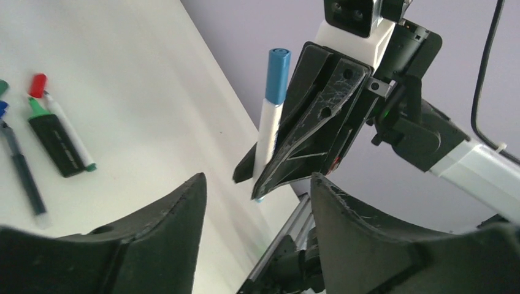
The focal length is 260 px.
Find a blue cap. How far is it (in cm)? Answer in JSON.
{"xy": [278, 54], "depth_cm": 14.2}
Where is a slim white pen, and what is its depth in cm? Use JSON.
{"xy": [53, 106], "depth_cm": 30.7}
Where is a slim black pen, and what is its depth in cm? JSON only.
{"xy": [18, 158], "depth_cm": 25.9}
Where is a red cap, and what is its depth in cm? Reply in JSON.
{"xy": [37, 89], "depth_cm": 30.2}
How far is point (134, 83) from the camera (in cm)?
44.1
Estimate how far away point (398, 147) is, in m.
0.279
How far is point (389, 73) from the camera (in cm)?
25.7
